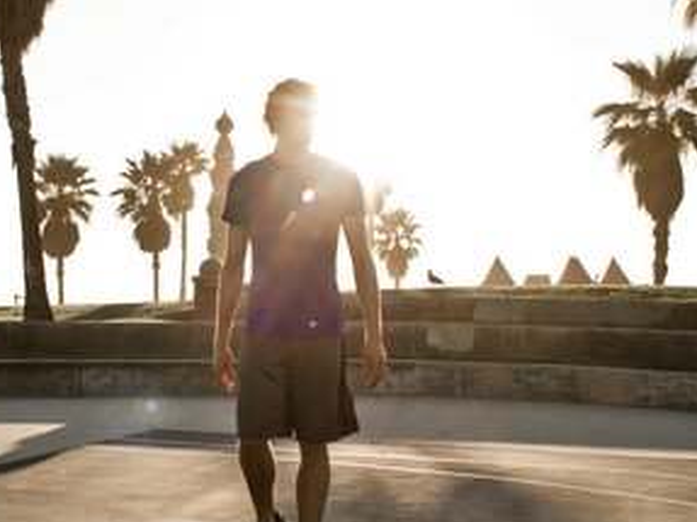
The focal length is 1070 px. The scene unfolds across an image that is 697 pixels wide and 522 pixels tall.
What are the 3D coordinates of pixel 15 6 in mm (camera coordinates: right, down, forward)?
(-7101, -5440, 22521)

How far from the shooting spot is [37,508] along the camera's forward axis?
6693 mm

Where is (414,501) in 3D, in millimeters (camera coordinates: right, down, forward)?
(431, 1593, 7128)

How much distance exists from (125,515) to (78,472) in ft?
5.78

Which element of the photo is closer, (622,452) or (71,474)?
(71,474)

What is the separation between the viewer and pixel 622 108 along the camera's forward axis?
35.7 m

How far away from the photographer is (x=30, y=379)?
14829 mm

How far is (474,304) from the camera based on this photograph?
804 inches

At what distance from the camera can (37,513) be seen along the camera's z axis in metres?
6.55

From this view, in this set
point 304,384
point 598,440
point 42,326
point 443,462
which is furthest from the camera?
point 42,326

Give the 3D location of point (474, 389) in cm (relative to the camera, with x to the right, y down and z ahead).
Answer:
(173, 177, 1481)

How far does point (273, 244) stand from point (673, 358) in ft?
44.1

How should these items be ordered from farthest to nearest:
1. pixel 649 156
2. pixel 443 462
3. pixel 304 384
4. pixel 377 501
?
pixel 649 156, pixel 443 462, pixel 377 501, pixel 304 384

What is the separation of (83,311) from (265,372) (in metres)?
26.7

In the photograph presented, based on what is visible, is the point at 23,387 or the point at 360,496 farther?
the point at 23,387

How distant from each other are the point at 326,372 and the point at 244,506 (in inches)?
104

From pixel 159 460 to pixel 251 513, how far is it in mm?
2322

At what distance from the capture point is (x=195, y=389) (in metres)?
14.9

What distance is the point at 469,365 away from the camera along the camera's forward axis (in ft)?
49.3

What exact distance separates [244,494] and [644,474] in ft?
10.8

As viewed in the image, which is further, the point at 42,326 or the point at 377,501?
the point at 42,326

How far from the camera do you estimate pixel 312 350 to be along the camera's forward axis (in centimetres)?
457

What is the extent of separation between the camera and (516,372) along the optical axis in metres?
14.7
